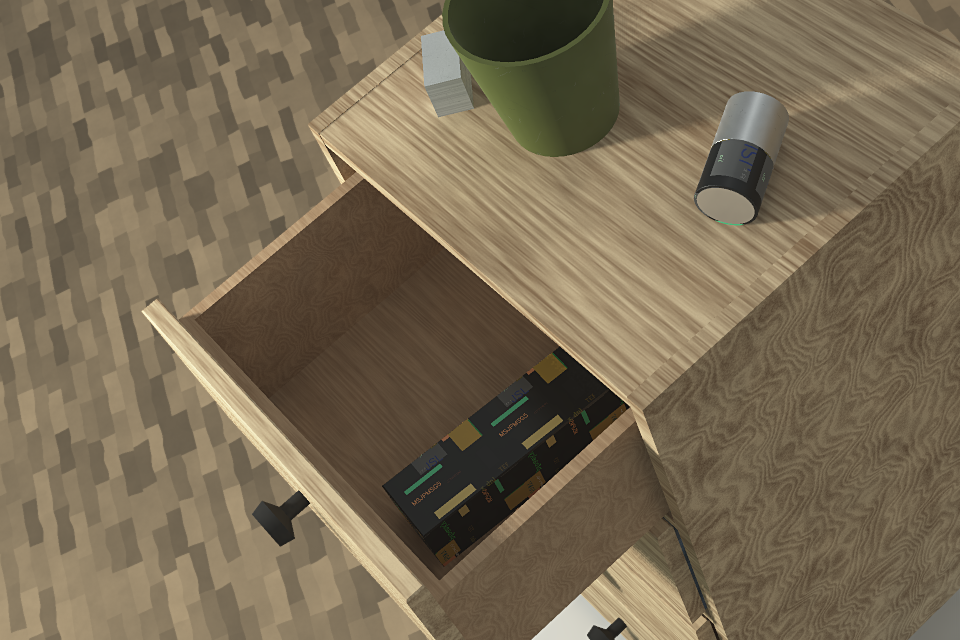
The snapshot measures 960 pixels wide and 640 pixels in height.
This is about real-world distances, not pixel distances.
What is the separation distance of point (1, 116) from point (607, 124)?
8.725 feet

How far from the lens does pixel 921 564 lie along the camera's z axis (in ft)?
3.74

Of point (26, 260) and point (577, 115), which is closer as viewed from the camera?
point (577, 115)

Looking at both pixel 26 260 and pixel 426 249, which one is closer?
pixel 426 249

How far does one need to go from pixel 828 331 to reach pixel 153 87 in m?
2.54

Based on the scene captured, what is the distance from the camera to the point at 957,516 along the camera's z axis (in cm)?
113.0

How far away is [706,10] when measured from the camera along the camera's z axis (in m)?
0.86

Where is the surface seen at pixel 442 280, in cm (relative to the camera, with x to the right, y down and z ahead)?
(-2.4, -2.5, 98.8)

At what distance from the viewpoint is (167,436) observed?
266.4 centimetres

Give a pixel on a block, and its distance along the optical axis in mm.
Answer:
(445, 76), 853 mm

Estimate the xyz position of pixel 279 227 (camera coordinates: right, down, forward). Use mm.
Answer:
(-373, -172, 2857)

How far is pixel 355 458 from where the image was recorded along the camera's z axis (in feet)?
3.06

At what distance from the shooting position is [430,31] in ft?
3.00

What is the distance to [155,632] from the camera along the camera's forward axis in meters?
2.46

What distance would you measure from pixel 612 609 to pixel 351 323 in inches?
14.72

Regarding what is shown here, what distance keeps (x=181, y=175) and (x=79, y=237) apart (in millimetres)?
230

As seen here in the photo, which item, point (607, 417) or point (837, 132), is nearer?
point (837, 132)

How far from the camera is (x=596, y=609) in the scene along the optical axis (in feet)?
4.25
